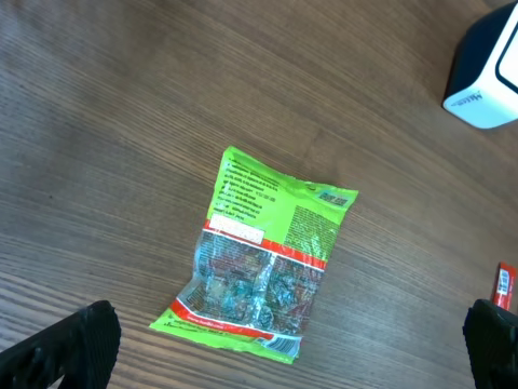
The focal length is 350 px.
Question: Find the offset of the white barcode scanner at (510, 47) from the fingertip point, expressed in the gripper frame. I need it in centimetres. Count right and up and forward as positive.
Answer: (23.3, 5.1, 33.5)

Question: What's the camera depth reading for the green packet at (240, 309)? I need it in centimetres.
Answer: 29.0

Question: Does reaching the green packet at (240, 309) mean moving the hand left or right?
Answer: left

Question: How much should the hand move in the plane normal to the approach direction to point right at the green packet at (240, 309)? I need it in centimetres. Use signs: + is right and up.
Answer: (-4.4, -14.0)

